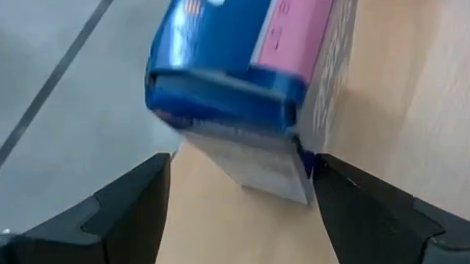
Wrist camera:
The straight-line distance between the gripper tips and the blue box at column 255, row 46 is 51 millimeters.
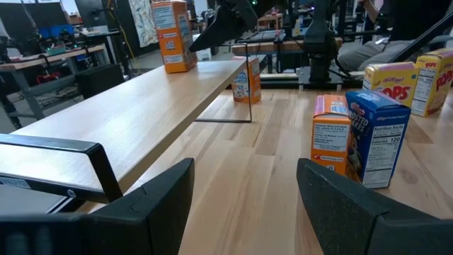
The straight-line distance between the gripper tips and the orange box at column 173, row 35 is 364 millimeters.
